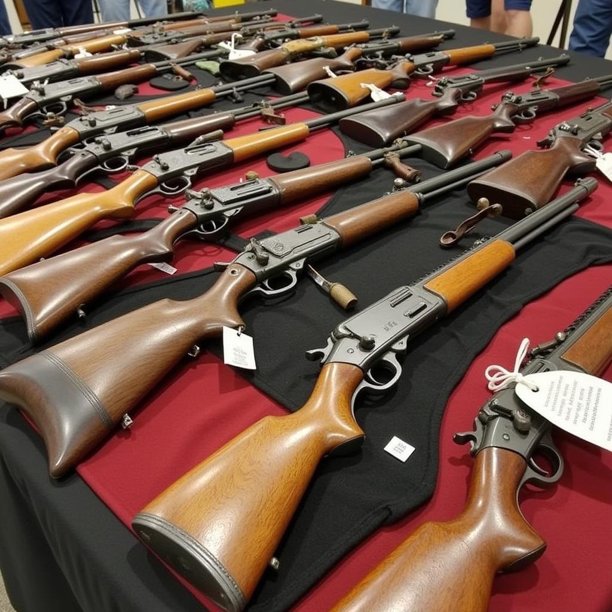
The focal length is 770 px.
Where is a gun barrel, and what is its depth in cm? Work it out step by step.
Location: (547, 214)
Opposite edges: (507, 241), (596, 181)
Span in pixels = √((596 - 507)² + (241 - 181)²) = 107 px
Physical span ≈ 18.9 cm
Depth = focal length · physical span / span in pixels = 770 · 18.9 / 107 = 136.0 cm
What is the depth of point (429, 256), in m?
1.32
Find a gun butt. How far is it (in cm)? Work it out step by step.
Location: (530, 178)
Opposite edges: (474, 201), (585, 155)
Span in pixels = √((585 - 474)² + (201 - 155)²) = 120 px
Physical span ≈ 22.4 cm
Depth = focal length · physical span / span in pixels = 770 · 22.4 / 120 = 143.7 cm
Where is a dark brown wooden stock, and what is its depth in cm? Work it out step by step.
Location: (257, 482)
Opposite edges: (177, 568), (362, 372)
Span in pixels = √((362 - 177)² + (568 - 372)²) = 270 px
Physical span ≈ 31.3 cm
Depth = focal length · physical span / span in pixels = 770 · 31.3 / 270 = 89.3 cm
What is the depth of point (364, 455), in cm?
101.1
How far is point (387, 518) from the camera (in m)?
0.95
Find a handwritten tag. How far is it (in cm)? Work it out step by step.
Location: (238, 349)
Opposite edges: (225, 326), (249, 369)
Span in pixels = √((249 - 225)² + (369 - 326)²) = 49 px
Physical span ≈ 7.1 cm
Depth = focal length · physical span / span in pixels = 770 · 7.1 / 49 = 111.6 cm
